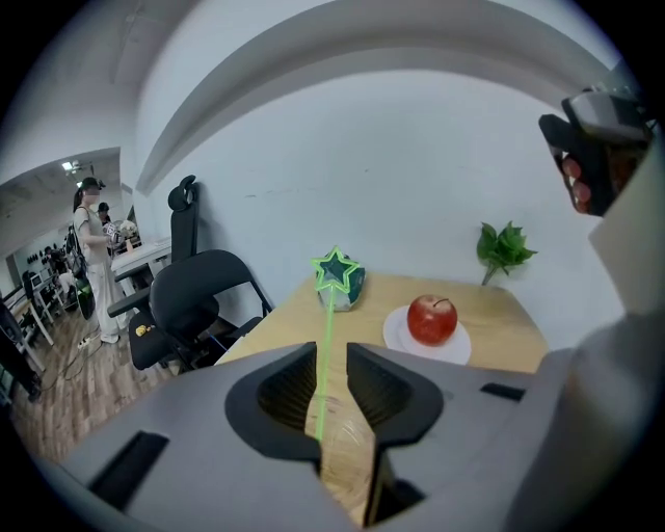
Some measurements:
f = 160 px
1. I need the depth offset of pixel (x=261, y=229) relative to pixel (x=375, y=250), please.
14.4 centimeters
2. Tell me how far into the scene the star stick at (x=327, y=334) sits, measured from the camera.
28.6 centimeters
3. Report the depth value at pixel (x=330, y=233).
50.4 centimeters
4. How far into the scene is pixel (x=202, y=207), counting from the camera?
73.8 centimeters
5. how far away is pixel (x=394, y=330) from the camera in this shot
26.0 centimeters
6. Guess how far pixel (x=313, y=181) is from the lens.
45.6 centimeters
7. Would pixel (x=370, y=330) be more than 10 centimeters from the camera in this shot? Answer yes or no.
yes
